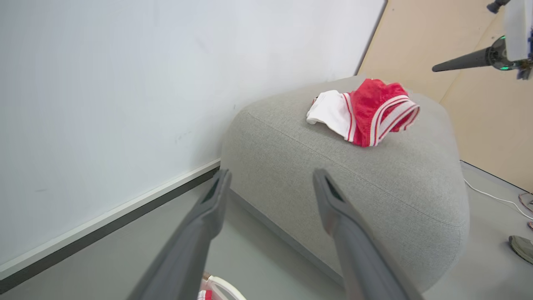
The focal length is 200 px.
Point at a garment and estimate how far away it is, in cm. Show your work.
Location: (371, 111)
Edges: (356, 90), (372, 146)
Apparent span = √((372 - 356)² + (146 - 90)²) = 58 px
Actual span ≈ 12.4 cm
Distance = focal length × actual span / apparent span = 200 × 12.4 / 58 = 42.8 cm
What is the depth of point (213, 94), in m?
0.563
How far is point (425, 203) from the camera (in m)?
0.345
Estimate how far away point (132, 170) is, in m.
0.480
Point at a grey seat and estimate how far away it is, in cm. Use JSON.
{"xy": [398, 177], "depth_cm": 37.2}
